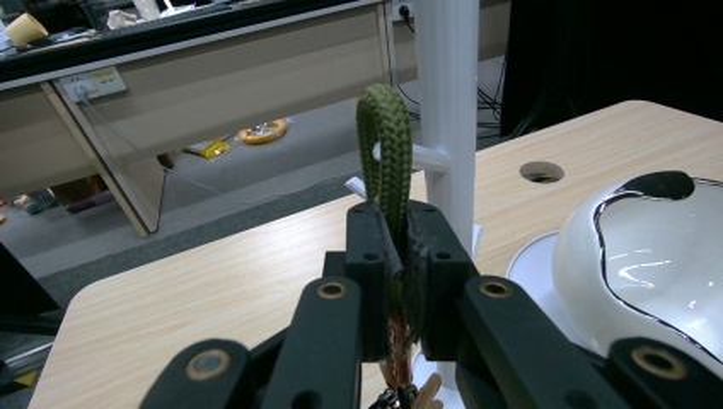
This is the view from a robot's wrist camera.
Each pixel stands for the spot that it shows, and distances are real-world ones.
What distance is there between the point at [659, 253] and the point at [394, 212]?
roughly 259 millimetres

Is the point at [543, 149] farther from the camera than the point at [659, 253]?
yes

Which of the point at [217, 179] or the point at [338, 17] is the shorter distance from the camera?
the point at [338, 17]

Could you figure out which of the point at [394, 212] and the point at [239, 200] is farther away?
the point at [239, 200]

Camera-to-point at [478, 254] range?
roughly 356 millimetres

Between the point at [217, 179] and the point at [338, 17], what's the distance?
roughly 940 millimetres

